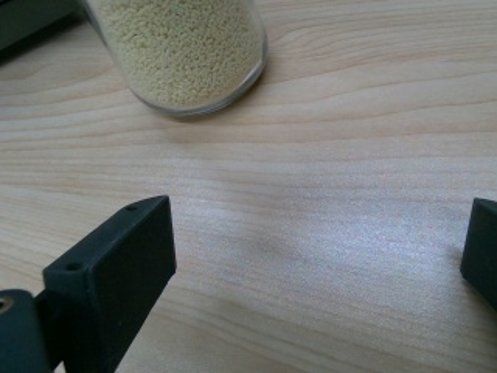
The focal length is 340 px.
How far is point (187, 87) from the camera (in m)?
0.141
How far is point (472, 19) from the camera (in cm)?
16.8
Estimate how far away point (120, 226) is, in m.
0.071
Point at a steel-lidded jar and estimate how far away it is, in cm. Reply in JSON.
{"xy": [187, 44], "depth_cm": 12.9}
